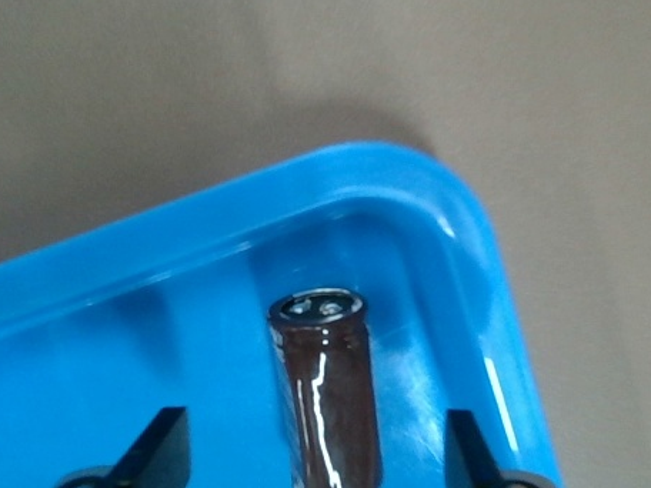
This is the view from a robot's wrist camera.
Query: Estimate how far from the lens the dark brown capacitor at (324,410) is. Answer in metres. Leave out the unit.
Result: 0.159
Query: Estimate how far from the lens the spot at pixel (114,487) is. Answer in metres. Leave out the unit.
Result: 0.118
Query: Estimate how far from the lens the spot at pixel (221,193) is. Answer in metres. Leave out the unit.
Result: 0.132
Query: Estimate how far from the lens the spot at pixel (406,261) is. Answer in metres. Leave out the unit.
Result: 0.169
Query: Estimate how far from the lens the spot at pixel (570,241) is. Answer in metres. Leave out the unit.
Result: 0.175
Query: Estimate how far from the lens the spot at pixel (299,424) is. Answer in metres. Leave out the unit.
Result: 0.163
